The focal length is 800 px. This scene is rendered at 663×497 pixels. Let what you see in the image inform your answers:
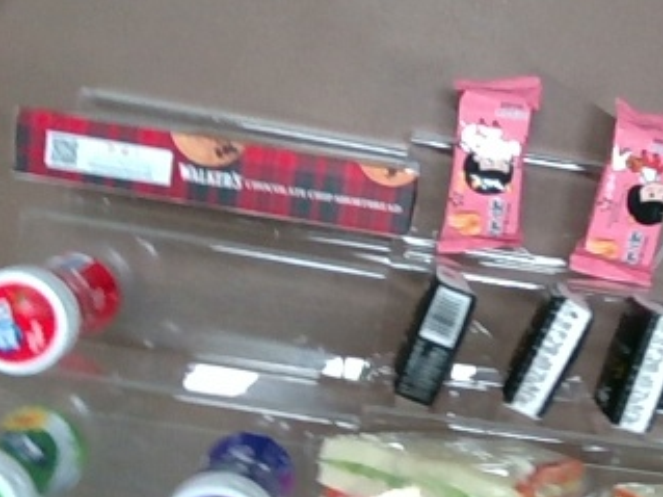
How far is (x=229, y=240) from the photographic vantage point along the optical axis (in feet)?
1.971

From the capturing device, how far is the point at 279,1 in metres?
0.589

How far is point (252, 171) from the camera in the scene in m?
0.491

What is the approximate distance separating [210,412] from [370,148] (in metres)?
0.226

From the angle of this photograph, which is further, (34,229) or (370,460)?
(34,229)

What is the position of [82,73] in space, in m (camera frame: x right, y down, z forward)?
(-0.175, -0.125, 0.609)

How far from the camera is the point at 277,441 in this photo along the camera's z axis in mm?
469

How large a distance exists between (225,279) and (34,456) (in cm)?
20.7

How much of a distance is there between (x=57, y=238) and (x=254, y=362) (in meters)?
0.169

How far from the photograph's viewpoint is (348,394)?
60.1 centimetres

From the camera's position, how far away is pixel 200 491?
390 mm

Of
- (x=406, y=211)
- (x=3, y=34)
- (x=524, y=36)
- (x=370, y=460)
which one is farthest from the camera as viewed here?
(x=3, y=34)

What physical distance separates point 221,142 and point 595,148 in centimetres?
27.2

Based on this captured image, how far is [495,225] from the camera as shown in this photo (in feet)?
1.723

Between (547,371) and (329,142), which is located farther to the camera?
(329,142)

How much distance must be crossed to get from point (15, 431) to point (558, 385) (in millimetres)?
293

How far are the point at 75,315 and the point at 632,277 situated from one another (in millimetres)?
350

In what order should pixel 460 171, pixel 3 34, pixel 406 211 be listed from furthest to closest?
pixel 3 34 → pixel 460 171 → pixel 406 211

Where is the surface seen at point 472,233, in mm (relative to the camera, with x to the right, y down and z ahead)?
(95, -10, 531)

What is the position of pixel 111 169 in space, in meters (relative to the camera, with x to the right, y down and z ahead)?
(-0.127, -0.047, 0.500)

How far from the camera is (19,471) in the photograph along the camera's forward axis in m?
0.407

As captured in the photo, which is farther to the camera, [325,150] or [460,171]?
[325,150]

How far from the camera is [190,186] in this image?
0.496 metres
